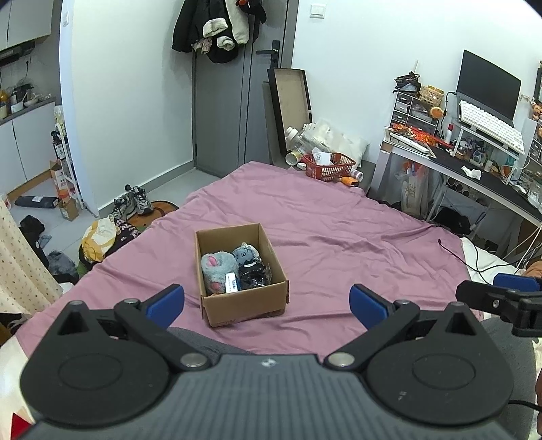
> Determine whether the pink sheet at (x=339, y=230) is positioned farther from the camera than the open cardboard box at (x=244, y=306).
Yes
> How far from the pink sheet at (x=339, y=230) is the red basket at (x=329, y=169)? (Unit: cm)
Somewhere around 34.3 centimeters.
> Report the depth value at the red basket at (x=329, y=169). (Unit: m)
It's 0.958 meters away.
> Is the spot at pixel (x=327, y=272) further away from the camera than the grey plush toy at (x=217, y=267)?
Yes
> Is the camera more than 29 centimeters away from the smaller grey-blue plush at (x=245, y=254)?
Yes
